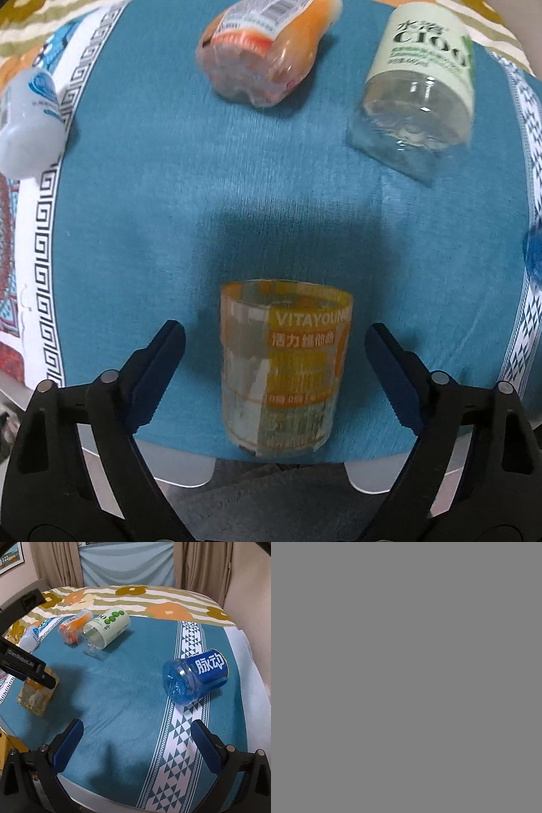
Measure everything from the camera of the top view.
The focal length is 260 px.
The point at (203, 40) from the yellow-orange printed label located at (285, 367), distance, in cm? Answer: Approx. 14.6 centimeters.
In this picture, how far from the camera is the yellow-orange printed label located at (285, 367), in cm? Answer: Approx. 8.8 centimeters.
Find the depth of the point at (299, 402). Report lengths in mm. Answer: Approx. 91 millimeters.
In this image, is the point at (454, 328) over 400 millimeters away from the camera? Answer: No.
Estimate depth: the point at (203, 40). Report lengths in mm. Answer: Approx. 80 millimeters.
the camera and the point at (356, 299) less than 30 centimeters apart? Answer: Yes.
